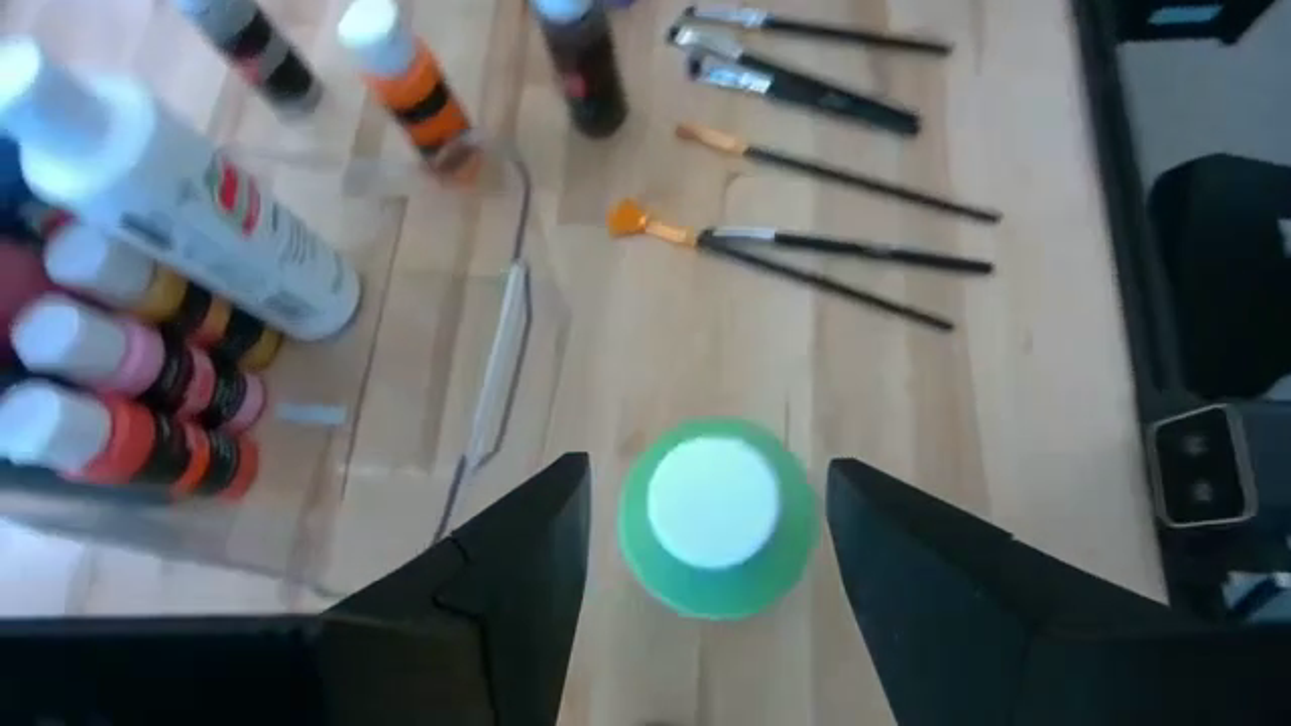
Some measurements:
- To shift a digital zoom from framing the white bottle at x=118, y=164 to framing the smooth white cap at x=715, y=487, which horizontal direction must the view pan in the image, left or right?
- Right
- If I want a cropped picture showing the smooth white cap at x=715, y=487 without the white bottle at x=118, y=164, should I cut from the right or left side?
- Left
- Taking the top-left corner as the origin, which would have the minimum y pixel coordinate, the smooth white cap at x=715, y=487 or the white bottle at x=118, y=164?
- The white bottle
